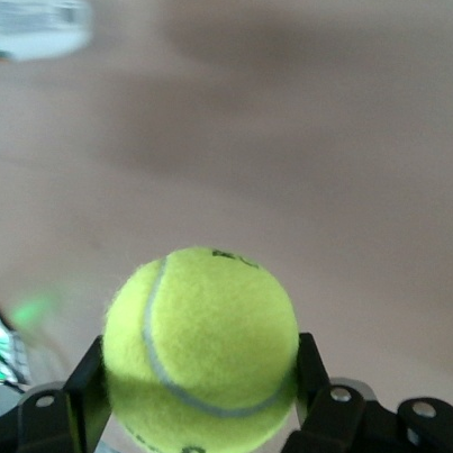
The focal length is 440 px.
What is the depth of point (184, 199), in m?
0.550
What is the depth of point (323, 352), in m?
0.526
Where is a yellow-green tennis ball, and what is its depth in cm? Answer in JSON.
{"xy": [201, 332], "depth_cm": 11.7}
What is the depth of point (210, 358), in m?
0.115
